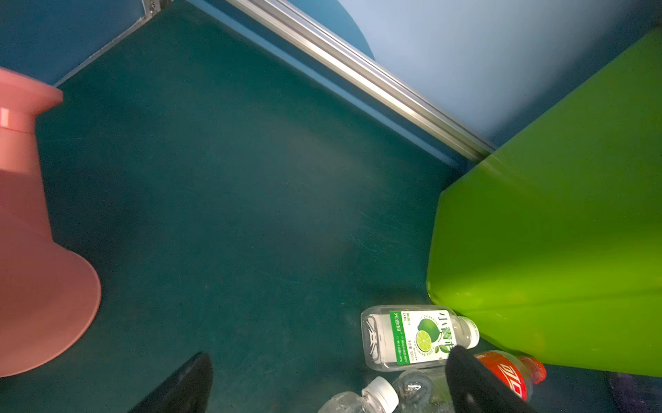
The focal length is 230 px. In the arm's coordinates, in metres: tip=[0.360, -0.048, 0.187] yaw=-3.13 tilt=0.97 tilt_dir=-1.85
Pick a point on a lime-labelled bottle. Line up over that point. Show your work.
Lime-labelled bottle: at (412, 336)
Going straight down, the gripper lands at: (260, 350)
Error right in the picture ~ 0.162 m
Error up in the picture ~ 0.011 m
Picture right, in the arm's axes = (cos(yaw), sin(yaw)) = (cos(-3.13), sin(-3.13)) = (-1.000, -0.012)
Picture up, in the arm's axes = (-sin(yaw), cos(yaw)) = (0.012, -1.000)
Move = error right * picture right + error up * picture up = 0.162 * (-1.000, -0.012) + 0.011 * (0.012, -1.000) = (-0.162, -0.013) m
Target = tip + move = (0.360, -0.048) + (-0.162, -0.013) = (0.198, -0.061) m
Length of the move = sqrt((-0.162)**2 + (-0.013)**2) = 0.163 m
Already lined up (within 0.02 m)? 0.163 >= 0.02, so no
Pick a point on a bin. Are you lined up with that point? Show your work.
Bin: at (555, 232)
Going straight down, the gripper lands at: (260, 350)
Error right in the picture ~ 0.233 m
Error up in the picture ~ 0.090 m
Picture right, in the arm's axes = (cos(yaw), sin(yaw)) = (cos(-3.13), sin(-3.13)) = (-1.000, -0.012)
Picture up, in the arm's axes = (-sin(yaw), cos(yaw)) = (0.012, -1.000)
Move = error right * picture right + error up * picture up = 0.233 * (-1.000, -0.012) + 0.090 * (0.012, -1.000) = (-0.232, -0.093) m
Target = tip + move = (0.360, -0.048) + (-0.232, -0.093) = (0.128, -0.141) m
Length of the move = sqrt((-0.232)**2 + (-0.093)**2) = 0.250 m
Lined up (within 0.02 m)? 0.250 >= 0.02, so no
